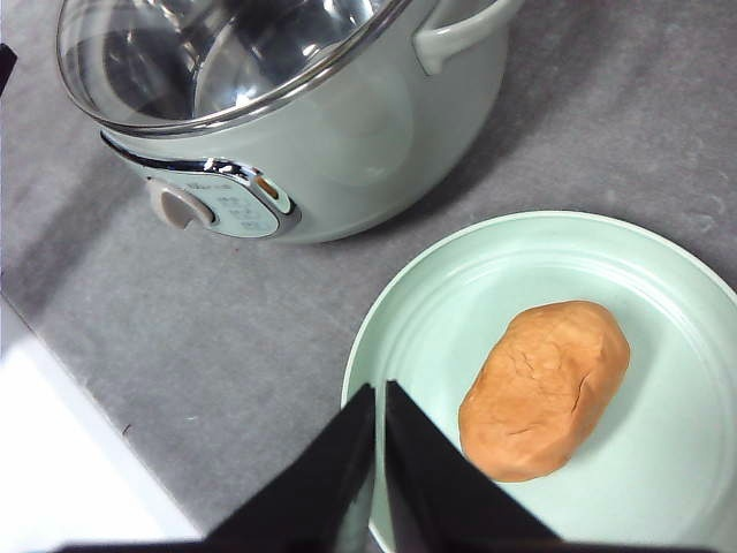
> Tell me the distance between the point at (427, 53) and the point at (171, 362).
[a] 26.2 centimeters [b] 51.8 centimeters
[a] 26.2 centimeters
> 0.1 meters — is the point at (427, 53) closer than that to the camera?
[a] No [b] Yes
[a] No
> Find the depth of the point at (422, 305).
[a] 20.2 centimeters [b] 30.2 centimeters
[b] 30.2 centimeters
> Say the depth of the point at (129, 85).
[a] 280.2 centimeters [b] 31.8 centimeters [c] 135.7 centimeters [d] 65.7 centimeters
[b] 31.8 centimeters
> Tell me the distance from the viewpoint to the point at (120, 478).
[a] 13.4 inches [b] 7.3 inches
[a] 13.4 inches
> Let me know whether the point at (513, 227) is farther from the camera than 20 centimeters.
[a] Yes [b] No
[a] Yes
